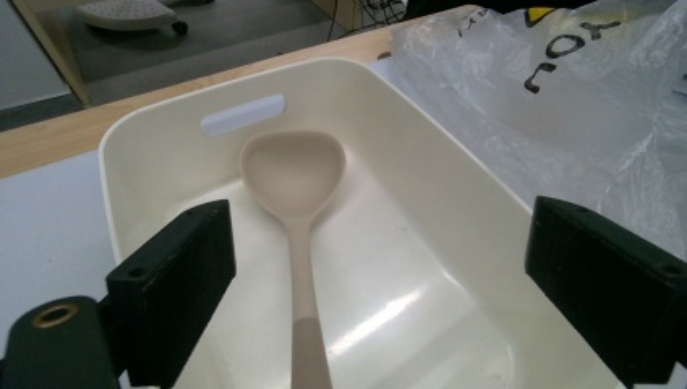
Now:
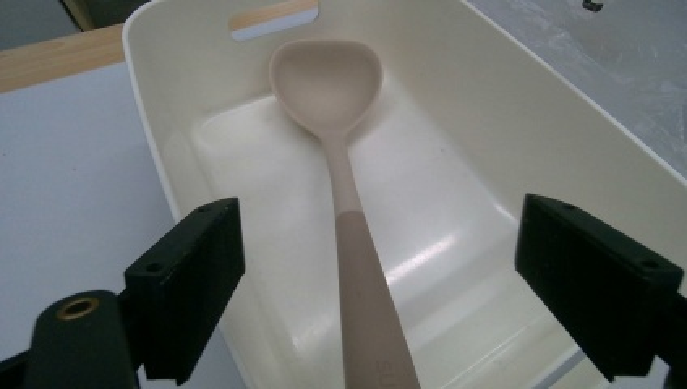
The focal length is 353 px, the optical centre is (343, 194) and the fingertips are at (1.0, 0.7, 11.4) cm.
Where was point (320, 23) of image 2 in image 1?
[286, 116]
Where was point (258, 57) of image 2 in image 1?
[229, 148]
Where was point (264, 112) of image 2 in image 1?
[234, 197]
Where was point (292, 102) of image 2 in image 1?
[260, 190]
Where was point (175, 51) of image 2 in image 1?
[150, 151]
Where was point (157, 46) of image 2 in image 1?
[133, 150]
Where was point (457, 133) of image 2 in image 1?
[416, 213]
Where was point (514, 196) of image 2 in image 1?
[468, 273]
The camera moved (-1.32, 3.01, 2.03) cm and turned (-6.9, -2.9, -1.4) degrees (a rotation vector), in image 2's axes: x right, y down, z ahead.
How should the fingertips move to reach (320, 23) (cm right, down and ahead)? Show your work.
In image 1: (286, 116)
Lens distortion: small
Without the rotation = (286, 116) rotated by (6.9, 2.9, 1.4) degrees = (305, 69)
Parallax in y = 69 - 23 = 46 px
Pixels from centre = 69 - 194 = -125 px
Depth = (focal length * move down - pixels from centre * move ahead) / parallax = (353 * 3.01 - (-125) * 2.03) / 46 = (1062.53 - (-253.75)) / 46 = 1316.28 / 46 = 28.6 cm
Right of the camera = (x - centre x) * depth / focal length = (320 - 343) * 28.6 / 353 = -1.9 cm
Down from the camera = (y - centre y) * depth / focal length = (23 - 194) * 28.6 / 353 = -13.9 cm
From the fingertips = (right, down, depth) - fingertips = (-1.9, -13.9, 28.6) - (1.0, 0.7, 11.4) = (-2.9, -14.6, 17.2) cm
Would closing now pinch that exact spot? no
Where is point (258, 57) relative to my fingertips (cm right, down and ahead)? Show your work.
In image 1: (229, 148)
Lens distortion: small
Without the rotation = (229, 148) rotated by (6.9, 2.9, 1.4) degrees = (248, 102)
Parallax in y = 102 - 57 = 45 px
Pixels from centre = 102 - 194 = -92 px
Depth = (focal length * move down - pixels from centre * move ahead) / parallax = (353 * 3.01 - (-92) * 2.03) / 45 = (1062.53 - (-186.76)) / 45 = 1249.29 / 45 = 27.8 cm
Right of the camera ≈ -6.8 cm
Down from the camera ≈ -10.9 cm
From the fingertips = (right, down, depth) - fingertips = (-6.8, -10.9, 27.8) - (1.0, 0.7, 11.4) = (-7.8, -11.6, 16.4) cm
Would closing now pinch that exact spot? no
